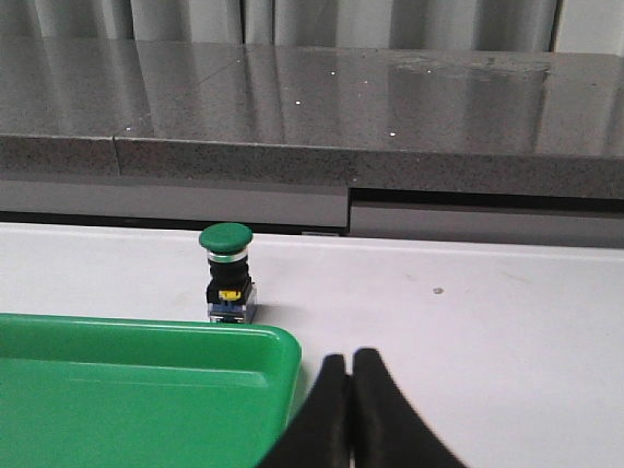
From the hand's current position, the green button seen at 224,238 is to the left.
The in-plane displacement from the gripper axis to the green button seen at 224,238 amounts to 9.2 centimetres to the left and 6.0 centimetres down.
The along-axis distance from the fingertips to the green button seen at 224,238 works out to 26.4 centimetres.
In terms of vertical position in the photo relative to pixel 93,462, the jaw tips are further up.
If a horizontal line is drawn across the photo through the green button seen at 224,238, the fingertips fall below it.
